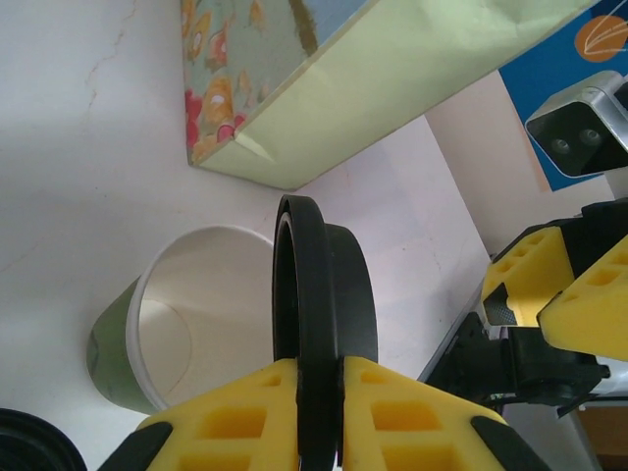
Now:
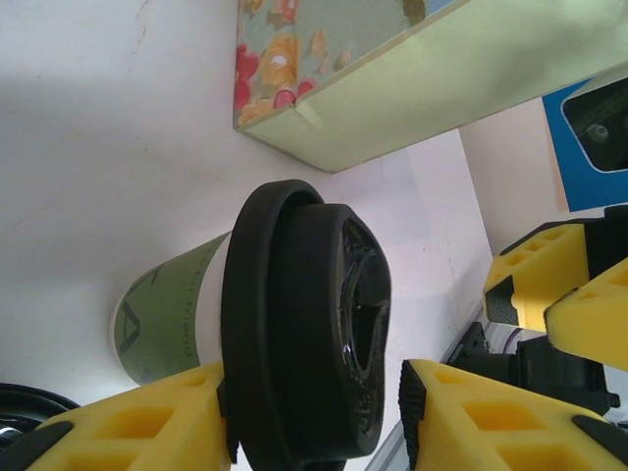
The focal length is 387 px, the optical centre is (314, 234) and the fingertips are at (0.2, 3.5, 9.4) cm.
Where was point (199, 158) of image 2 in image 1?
[157, 196]
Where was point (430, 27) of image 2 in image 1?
[324, 56]
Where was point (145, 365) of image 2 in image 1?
[108, 384]
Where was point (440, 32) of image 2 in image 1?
[334, 59]
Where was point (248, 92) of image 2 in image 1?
[197, 131]
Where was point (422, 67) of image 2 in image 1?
[332, 89]
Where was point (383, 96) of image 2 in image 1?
[307, 118]
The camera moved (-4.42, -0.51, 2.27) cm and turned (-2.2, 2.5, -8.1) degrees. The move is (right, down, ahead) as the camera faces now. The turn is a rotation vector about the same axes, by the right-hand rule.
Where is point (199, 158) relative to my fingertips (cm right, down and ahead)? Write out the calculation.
Match in image 1: (157, 196)
Lens distortion: small
Corrected for the turn = (157, 196) rotated by (2.2, -2.5, 8.1) degrees = (144, 157)
Shift in x = 144 - 199 = -55 px
Pixels from centre = 144 - 314 = -170 px
Depth = (focal length × move right - pixels from centre × move ahead) / shift = (387 × (-4.42) - (-170) × 2.27) / (-55) = (-1710.54 - (-385.9)) / (-55) = -1324.64 / (-55) = 24.1 cm
Right of the camera = (x - centre x) × depth / focal length = (199 - 314) × 24.1 / 387 = -7.2 cm
Down from the camera = (y - centre y) × depth / focal length = (158 - 234) × 24.1 / 387 = -4.7 cm
Offset = (right, down, depth) - fingertips = (-7.2, -4.7, 24.1) - (0.2, 3.5, 9.4) = (-7.4, -8.2, 14.7) cm
Between the fingers? no
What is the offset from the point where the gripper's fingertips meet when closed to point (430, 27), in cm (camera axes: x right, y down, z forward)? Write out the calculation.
Match in image 1: (324, 56)
Lens distortion: small
Corrected for the turn = (324, 56) rotated by (2.2, -2.5, 8.1) degrees = (334, 40)
Shift in x = 334 - 430 = -96 px
Pixels from centre = 334 - 314 = 20 px
Depth = (focal length × move right - pixels from centre × move ahead) / shift = (387 × (-4.42) - 20 × 2.27) / (-96) = (-1710.54 - 45.4) / (-96) = -1755.94 / (-96) = 18.3 cm
Right of the camera = (x - centre x) × depth / focal length = (430 - 314) × 18.3 / 387 = 5.5 cm
Down from the camera = (y - centre y) × depth / focal length = (27 - 234) × 18.3 / 387 = -9.8 cm
Offset = (right, down, depth) - fingertips = (5.5, -9.8, 18.3) - (0.2, 3.5, 9.4) = (5.3, -13.3, 8.9) cm
Between the fingers? no
